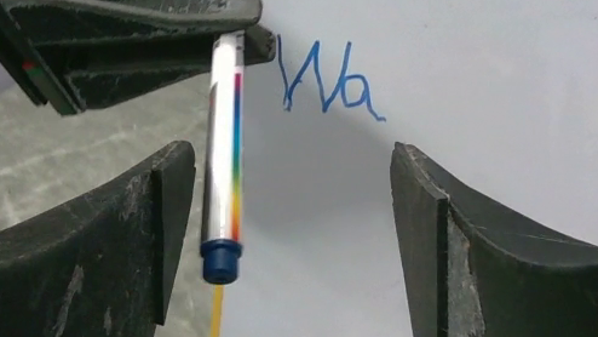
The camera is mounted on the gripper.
Question: Horizontally speaking, is the writing at (329, 86) right of the tool tip? (yes/no)
Answer: yes

Question: Is the marker at (222, 156) on the gripper's right or left side?
Answer: left

Question: Robot self-check: advance 20 centimetres in gripper direction; still short of the writing at (329, 86)? (yes/no)
Answer: no

Question: How much distance separates the camera from the marker at (222, 156)? Measure in cm.
Answer: 13.8

